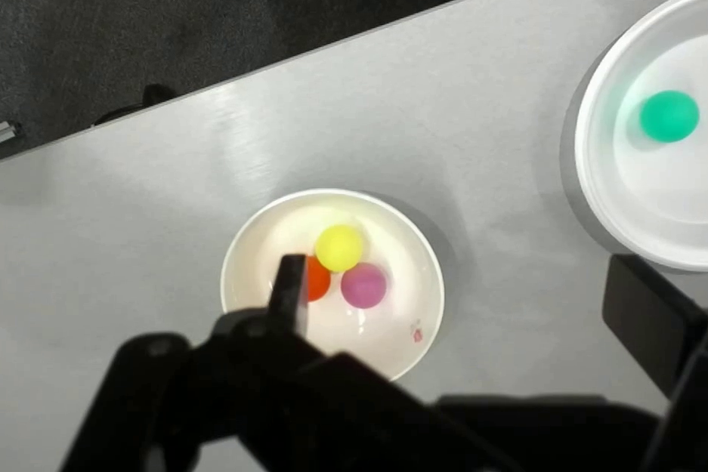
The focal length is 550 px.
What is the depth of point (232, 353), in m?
0.11
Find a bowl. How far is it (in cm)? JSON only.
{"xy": [401, 343], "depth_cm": 45.9}
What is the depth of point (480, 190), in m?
0.47
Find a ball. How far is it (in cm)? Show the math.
Location: (363, 286)
Edge pixels: (344, 299), (385, 273)
Span in pixels = √((385 - 344)² + (299 - 273)²) = 49 px
Actual span ≈ 4.0 cm
Depth = focal length × actual span / span in pixels = 550 × 4.0 / 49 = 44.9 cm
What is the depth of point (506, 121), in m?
0.45
